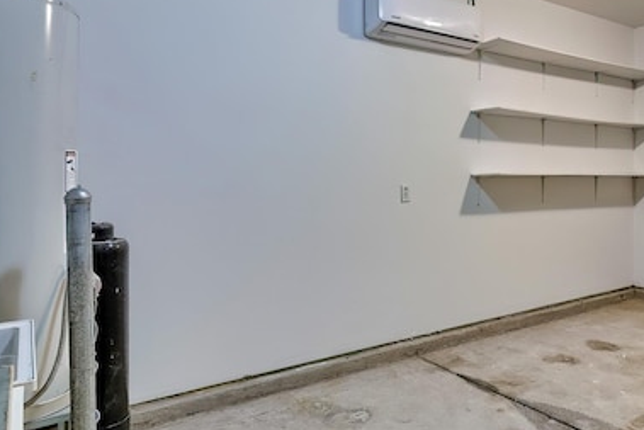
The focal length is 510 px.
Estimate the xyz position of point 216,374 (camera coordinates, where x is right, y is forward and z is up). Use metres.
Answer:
(-0.57, 2.99, -0.89)

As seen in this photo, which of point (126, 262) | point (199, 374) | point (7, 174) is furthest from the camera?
point (199, 374)

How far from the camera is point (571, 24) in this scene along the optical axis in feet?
14.5

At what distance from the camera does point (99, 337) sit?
2.33 m

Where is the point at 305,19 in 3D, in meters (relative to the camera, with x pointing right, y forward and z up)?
(-0.09, 3.14, 1.19)

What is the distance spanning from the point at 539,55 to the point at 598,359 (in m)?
2.42

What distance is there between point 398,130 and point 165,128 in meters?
1.54

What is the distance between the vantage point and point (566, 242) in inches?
177

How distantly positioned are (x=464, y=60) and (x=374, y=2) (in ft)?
3.27

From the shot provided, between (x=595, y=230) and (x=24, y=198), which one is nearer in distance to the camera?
(x=24, y=198)

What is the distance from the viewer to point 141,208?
9.04 ft

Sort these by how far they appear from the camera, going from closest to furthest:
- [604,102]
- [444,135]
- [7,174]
[7,174]
[444,135]
[604,102]

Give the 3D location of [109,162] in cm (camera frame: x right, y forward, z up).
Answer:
(-102, 267, 26)

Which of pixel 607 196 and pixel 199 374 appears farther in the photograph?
pixel 607 196

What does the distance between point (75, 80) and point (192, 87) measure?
75 cm

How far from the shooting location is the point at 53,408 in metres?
2.15

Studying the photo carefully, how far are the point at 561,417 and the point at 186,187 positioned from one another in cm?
233

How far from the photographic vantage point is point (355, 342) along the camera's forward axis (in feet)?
11.3

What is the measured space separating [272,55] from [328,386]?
6.58 feet

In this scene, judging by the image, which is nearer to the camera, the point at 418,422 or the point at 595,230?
the point at 418,422

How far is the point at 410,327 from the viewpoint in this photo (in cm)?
367

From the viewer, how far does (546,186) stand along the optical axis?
14.2ft

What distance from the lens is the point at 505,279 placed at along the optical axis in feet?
13.5
